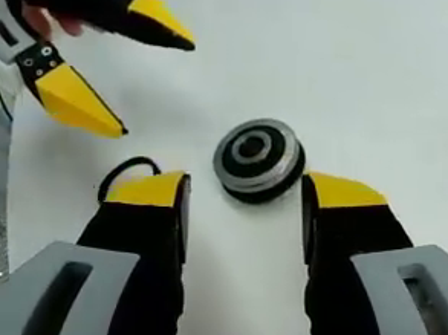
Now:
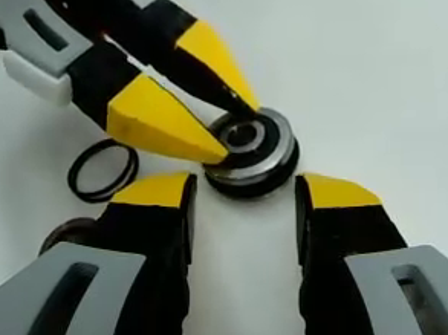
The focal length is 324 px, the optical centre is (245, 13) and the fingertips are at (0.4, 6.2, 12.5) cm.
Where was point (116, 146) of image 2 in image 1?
[144, 162]
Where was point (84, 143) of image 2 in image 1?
[112, 160]
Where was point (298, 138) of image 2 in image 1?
[303, 145]
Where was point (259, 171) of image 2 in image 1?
[268, 178]
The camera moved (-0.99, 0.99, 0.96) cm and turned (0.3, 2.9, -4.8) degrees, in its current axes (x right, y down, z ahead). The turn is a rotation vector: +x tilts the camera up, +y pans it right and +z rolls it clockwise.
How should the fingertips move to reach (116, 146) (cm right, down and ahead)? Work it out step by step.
Same point in image 1: (144, 162)
Lens distortion: too large to triangulate
Depth ~ 16.7 cm
Right of the camera ~ -7.5 cm
Down from the camera ~ 7.8 cm
From the fingertips = (right, down, depth) - fingertips = (-7.5, 7.8, 16.7) - (0.4, 6.2, 12.5) = (-7.9, 1.6, 4.2) cm
Is that point where the fingertips would close? no
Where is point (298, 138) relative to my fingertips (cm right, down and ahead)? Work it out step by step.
Same point in image 1: (303, 145)
Lens distortion: large, but it has little effect on this depth
Corrected for the turn = (303, 145) rotated by (-0.3, -2.9, 4.8) degrees = (275, 150)
Shift in x = 275 - 298 = -23 px
Pixels from centre = 275 - 245 = 30 px
Depth = (focal length * move right - pixels from centre * move ahead) / shift = (324 * (-0.99) - 30 * 0.96) / (-23) = (-320.76 - 28.8) / (-23) = -349.56 / (-23) = 15.2 cm
Right of the camera ~ 2.7 cm
Down from the camera ~ 6.3 cm
From the fingertips = (right, down, depth) - fingertips = (2.7, 6.3, 15.2) - (0.4, 6.2, 12.5) = (2.3, 0.1, 2.7) cm
Is that point where the fingertips would close? no
